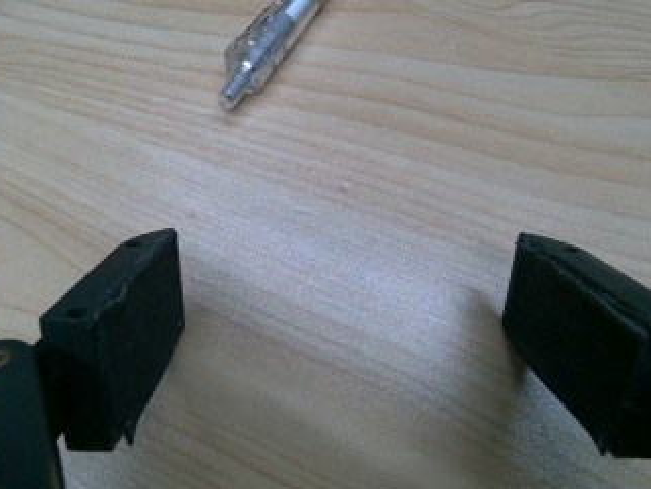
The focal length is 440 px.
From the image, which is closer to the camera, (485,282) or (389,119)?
(485,282)

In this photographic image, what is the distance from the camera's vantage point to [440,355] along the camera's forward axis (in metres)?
0.100

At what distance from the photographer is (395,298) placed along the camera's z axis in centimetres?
10.6

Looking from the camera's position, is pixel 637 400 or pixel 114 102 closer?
pixel 637 400

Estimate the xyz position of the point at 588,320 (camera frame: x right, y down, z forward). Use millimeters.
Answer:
(40, 12, 70)

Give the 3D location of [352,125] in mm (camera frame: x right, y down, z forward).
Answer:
(8, -35, 131)

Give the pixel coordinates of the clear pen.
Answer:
(273, 47)

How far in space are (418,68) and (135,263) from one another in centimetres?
11.1

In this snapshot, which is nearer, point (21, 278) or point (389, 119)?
point (21, 278)

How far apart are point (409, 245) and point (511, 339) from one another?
0.032 m

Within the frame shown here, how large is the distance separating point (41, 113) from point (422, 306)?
0.404 ft

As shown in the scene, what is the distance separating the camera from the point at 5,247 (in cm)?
10.8

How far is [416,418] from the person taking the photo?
0.094 metres

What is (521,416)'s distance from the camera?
0.095m

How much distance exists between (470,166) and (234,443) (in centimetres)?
9.3

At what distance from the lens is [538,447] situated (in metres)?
0.092

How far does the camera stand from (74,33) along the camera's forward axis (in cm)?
14.5

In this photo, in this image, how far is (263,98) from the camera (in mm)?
134
